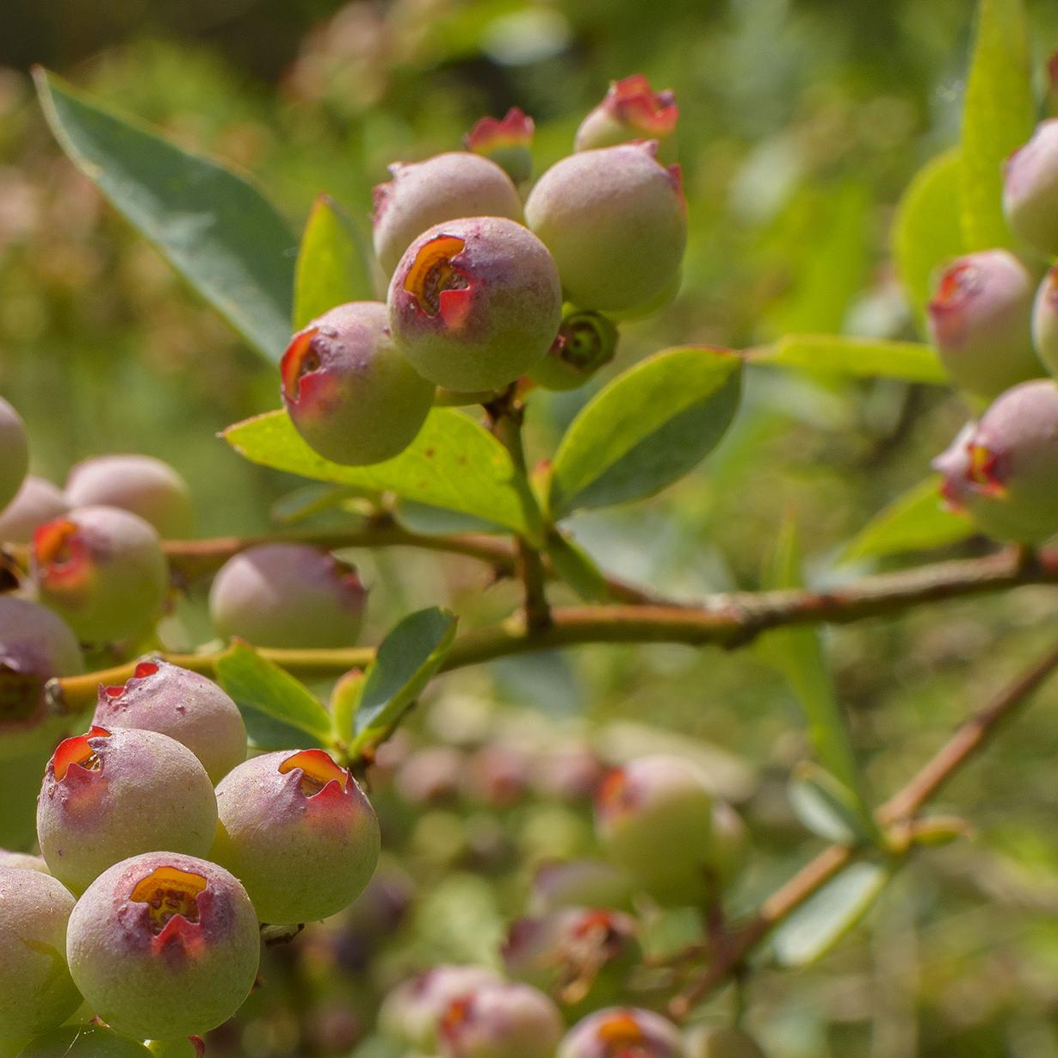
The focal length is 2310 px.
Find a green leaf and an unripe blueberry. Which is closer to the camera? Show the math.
Green leaf: at (414, 470), depth ≈ 15.5 cm
Unripe blueberry: at (164, 945), depth ≈ 12.7 cm
Comparison: 12.7 < 15.5
Answer: unripe blueberry
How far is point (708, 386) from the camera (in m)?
0.16
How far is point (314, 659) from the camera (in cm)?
15.8
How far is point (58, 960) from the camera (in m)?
0.13
